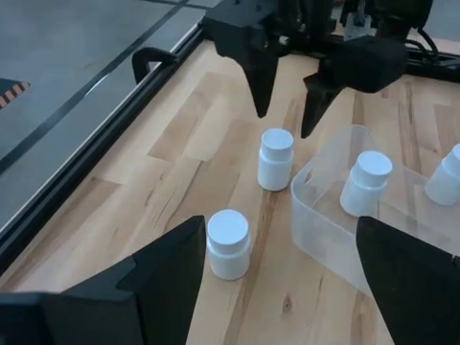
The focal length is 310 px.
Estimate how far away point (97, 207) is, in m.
0.373
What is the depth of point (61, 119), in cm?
212.8
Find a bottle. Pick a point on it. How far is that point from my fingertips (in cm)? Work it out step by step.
Where the fingertips would meet: at (283, 230), depth: about 11.0 cm
Bottle: at (276, 152), depth: about 35.2 cm
Ahead = object depth - fingertip depth = 35.2 - 11.0 = 24.2 cm
Right of the fingertips: about 1.5 cm
Down from the fingertips: about -4.6 cm
Total distance = sqrt(ahead^2 + right^2 + down^2) = sqrt(24.2^2 + 1.5^2 + (-4.6)^2) = 24.7 cm
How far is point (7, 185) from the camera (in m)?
1.734
